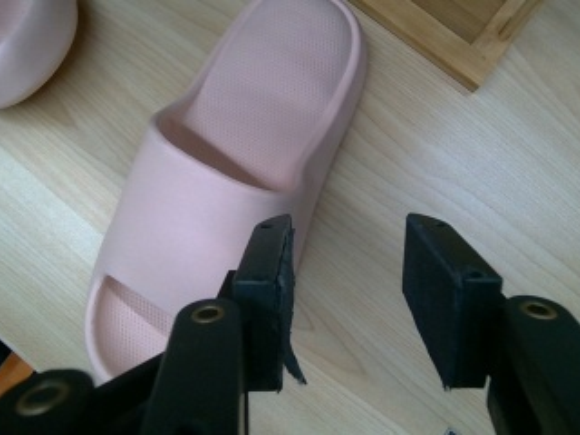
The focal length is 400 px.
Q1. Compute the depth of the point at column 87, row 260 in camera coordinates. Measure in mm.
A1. 245 millimeters

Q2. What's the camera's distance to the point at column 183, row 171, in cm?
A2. 16.7 centimeters

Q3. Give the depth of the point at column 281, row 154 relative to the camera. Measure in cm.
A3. 22.2 centimeters

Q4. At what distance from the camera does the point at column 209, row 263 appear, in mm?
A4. 173 millimeters

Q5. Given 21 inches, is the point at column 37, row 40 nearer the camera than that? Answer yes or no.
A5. Yes

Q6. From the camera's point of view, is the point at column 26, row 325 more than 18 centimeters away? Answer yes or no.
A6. Yes

